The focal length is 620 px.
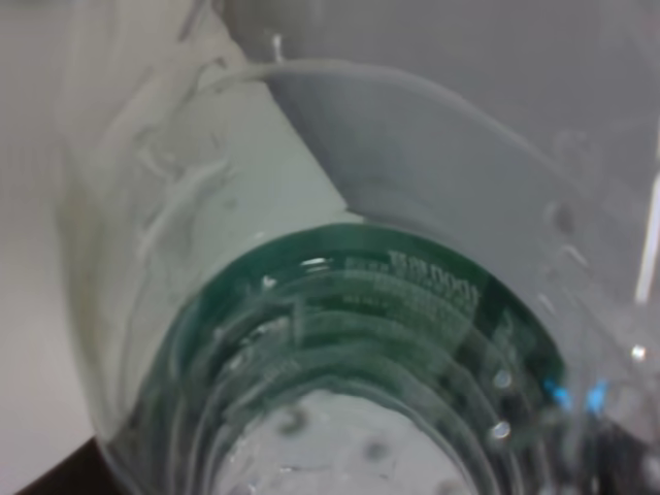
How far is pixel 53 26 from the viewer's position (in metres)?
0.281

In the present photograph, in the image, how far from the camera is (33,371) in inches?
9.22

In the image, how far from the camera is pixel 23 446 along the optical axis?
0.735 ft

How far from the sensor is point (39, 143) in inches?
10.28

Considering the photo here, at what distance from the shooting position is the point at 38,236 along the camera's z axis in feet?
0.820

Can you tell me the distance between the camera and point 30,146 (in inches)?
10.19
